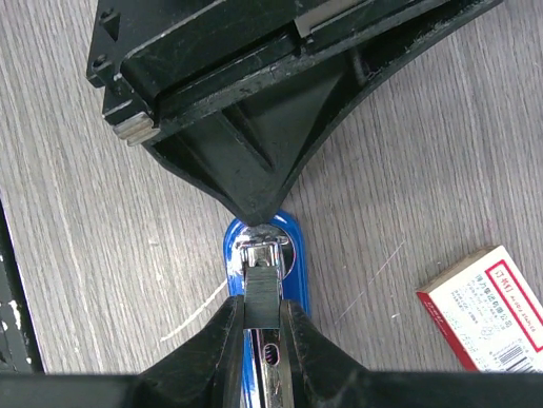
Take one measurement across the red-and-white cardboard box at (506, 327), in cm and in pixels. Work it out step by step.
Physical size: about 4.0 cm
Opposite edges: (460, 358), (541, 306)
Size in the image = sqrt((541 - 460)^2 + (358 - 306)^2) = 96 px
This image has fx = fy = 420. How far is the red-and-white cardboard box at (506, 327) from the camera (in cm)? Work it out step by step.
Distance = focal length * physical size / size in the image = 420 * 4.0 / 96 = 17.5 cm
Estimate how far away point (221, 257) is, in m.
0.195
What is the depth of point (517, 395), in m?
0.033
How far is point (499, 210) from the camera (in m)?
0.187
